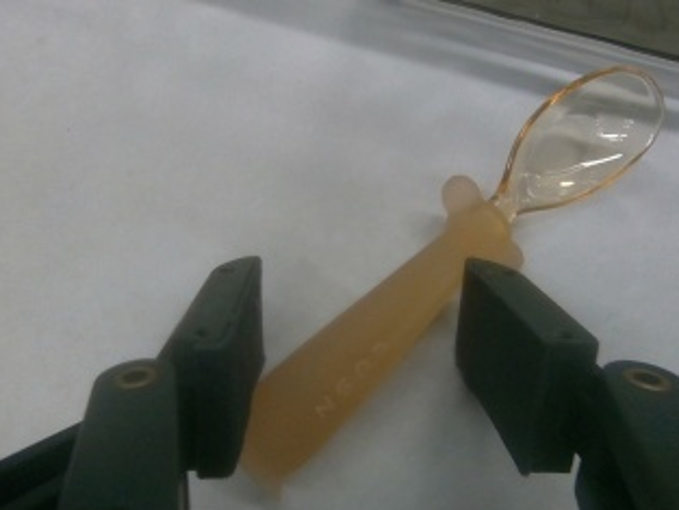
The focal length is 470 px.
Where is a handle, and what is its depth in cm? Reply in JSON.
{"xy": [319, 385], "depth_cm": 10.4}
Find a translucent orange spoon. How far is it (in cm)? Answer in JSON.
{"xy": [588, 133], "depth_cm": 12.9}
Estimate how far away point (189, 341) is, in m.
0.067
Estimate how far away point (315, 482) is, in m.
0.101
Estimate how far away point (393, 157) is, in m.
0.130
